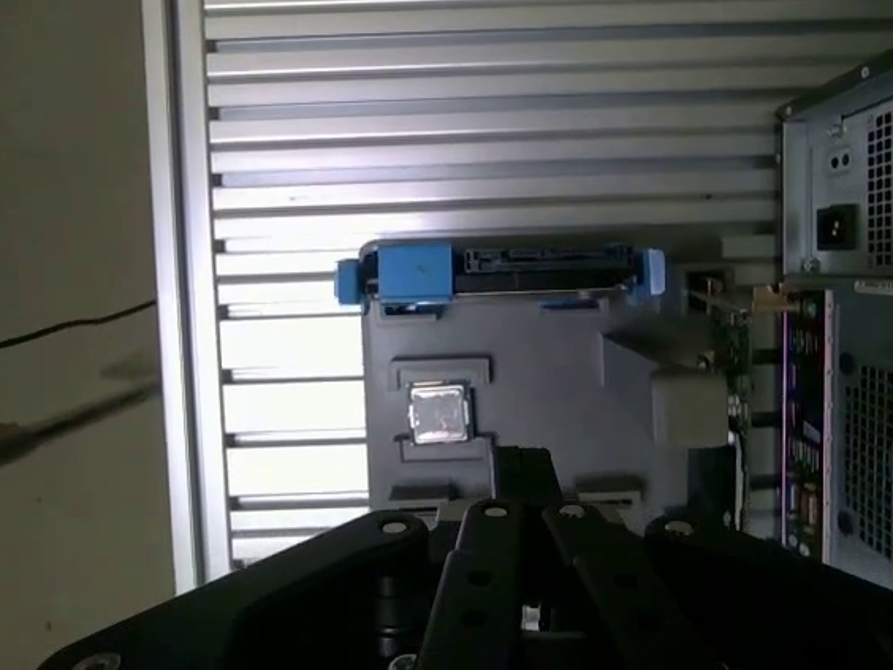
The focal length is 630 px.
Measured across, the square silver processor @ x=437, y=404 comes to 1.4 in.
From the lens, the square silver processor @ x=437, y=404 is about 14.2 in away.
